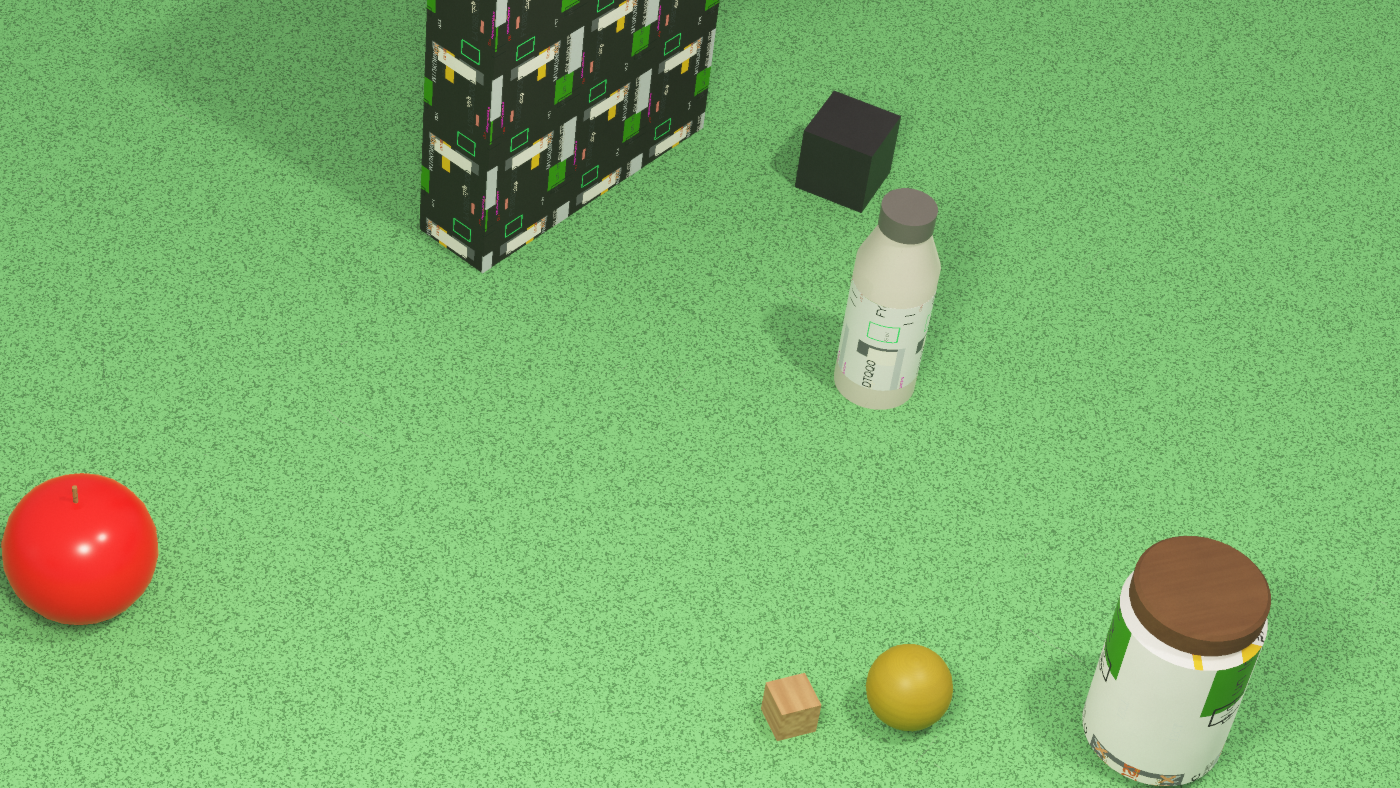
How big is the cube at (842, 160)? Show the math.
Physical size ≈ 6.1 cm
Edge pixels: (828, 199), (865, 103)
Apparent size = √((865 − 828)² + (199 − 103)²) = 103 px
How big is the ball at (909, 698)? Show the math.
Physical size ≈ 4.2 cm
Edge pixels: (909, 644), (909, 730)
Apparent size = 730 − 644 = 86 px
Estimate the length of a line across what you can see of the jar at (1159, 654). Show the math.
Physical size ≈ 6.9 cm
Edge pixels: (1106, 637), (1247, 684)
Apparent size = √((1247 − 1106)² + (684 − 637)²) = 149 px
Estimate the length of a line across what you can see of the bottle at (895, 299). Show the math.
Physical size ≈ 4.5 cm
Edge pixels: (850, 290), (932, 307)
Apparent size = √((932 − 850)² + (307 − 290)²) = 84 px
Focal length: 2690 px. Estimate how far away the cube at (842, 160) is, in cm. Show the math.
Depth = focal length × physical size ÷ apparent size = 2690 × 6.1 ÷ 103 = 159.3 cm
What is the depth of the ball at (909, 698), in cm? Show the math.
Depth = focal length × physical size ÷ apparent size = 2690 × 4.2 ÷ 86 = 131.4 cm
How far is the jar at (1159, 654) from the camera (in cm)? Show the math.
Depth = focal length × physical size ÷ apparent size = 2690 × 6.9 ÷ 149 = 124.6 cm
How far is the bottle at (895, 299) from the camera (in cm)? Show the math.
Depth = focal length × physical size ÷ apparent size = 2690 × 4.5 ÷ 84 = 144.1 cm
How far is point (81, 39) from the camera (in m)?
1.642
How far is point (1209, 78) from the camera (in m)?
1.727
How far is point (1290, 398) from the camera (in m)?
1.525
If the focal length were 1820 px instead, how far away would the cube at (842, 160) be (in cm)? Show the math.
Depth = focal length × physical size ÷ apparent size = 1820 × 6.1 ÷ 103 = 107.8 cm
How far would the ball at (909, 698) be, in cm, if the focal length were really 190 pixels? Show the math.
Depth = focal length × physical size ÷ apparent size = 190 × 4.2 ÷ 86 = 9.3 cm
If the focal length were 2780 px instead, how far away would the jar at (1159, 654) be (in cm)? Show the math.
Depth = focal length × physical size ÷ apparent size = 2780 × 6.9 ÷ 149 = 128.7 cm
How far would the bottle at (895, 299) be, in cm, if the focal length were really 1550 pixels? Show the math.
Depth = focal length × physical size ÷ apparent size = 1550 × 4.5 ÷ 84 = 83.0 cm
